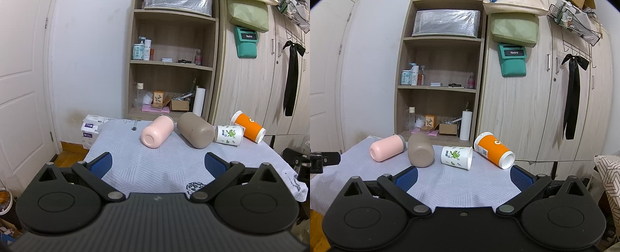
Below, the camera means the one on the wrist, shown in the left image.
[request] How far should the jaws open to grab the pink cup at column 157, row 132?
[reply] ~5.8 cm
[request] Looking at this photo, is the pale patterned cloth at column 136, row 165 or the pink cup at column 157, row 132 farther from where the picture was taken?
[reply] The pink cup
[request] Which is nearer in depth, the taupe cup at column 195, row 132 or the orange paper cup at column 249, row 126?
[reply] The taupe cup
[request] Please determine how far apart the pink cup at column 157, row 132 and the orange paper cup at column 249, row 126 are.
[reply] ~34.5 cm
